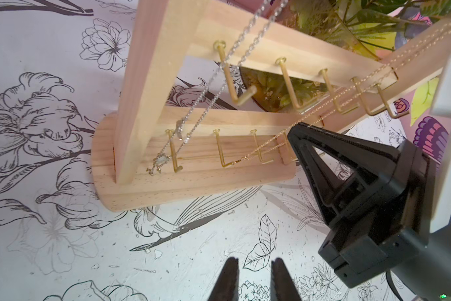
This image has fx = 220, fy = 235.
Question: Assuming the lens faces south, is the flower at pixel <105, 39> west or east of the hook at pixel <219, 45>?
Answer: East.

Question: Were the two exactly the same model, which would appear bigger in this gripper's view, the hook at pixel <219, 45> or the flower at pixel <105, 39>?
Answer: The hook.

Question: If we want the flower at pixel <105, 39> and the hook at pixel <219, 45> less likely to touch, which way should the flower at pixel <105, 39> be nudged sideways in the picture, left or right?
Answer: Left.

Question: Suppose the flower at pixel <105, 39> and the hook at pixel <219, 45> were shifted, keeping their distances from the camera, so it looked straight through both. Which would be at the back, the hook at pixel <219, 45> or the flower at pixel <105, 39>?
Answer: The flower.

